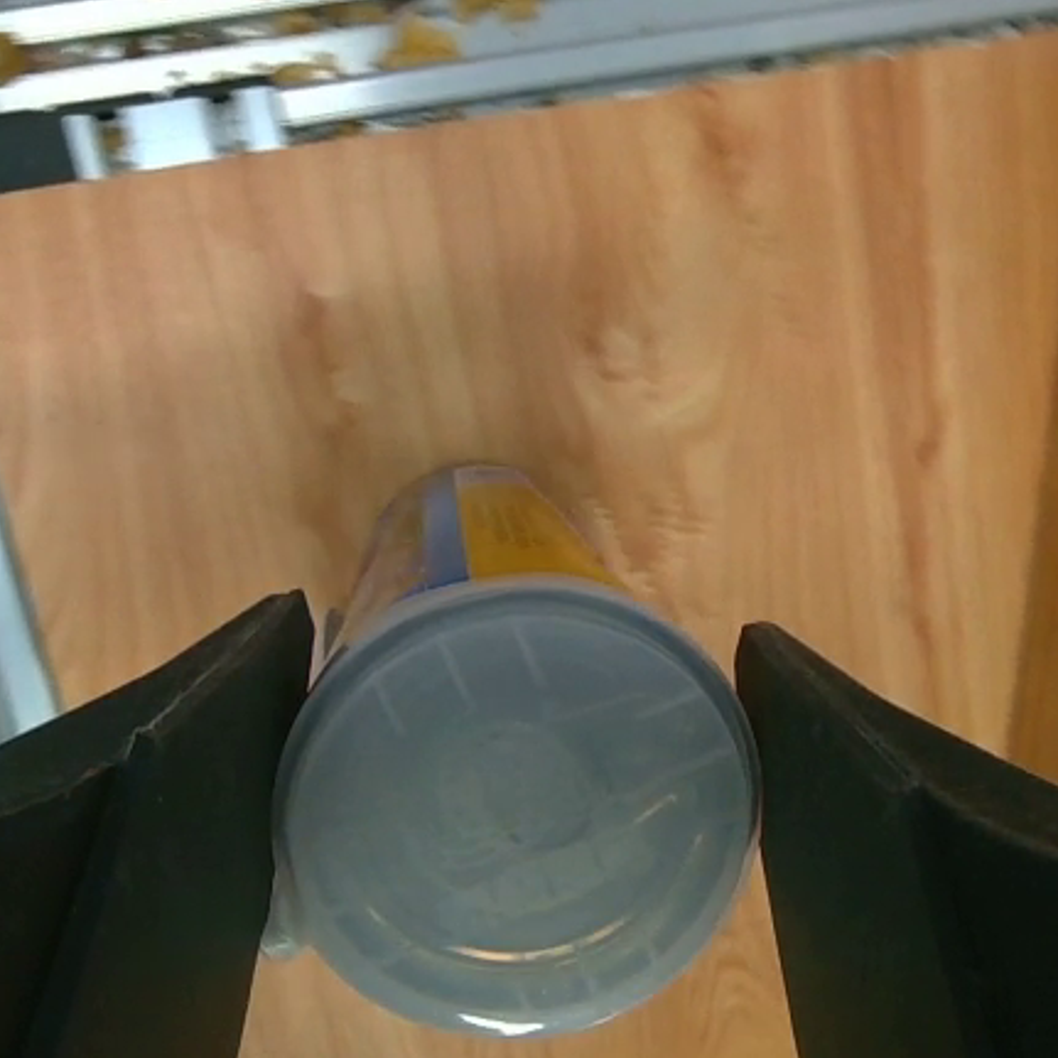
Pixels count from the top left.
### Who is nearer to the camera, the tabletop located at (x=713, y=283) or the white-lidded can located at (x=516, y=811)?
white-lidded can

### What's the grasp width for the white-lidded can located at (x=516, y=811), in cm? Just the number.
5.6

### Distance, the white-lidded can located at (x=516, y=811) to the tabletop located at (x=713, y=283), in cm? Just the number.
19.4

